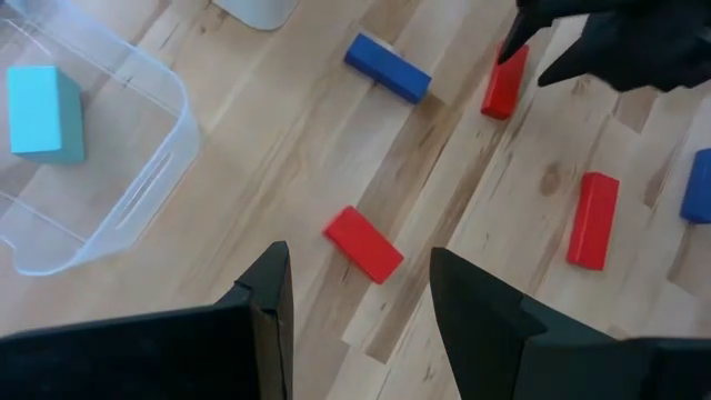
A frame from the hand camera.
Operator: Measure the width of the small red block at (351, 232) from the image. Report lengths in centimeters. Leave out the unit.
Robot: 2.9
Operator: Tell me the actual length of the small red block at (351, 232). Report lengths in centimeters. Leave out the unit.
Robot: 6.1
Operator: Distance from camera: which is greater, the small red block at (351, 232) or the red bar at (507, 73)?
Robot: red bar
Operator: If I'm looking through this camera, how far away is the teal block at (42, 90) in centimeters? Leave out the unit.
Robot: 24.3
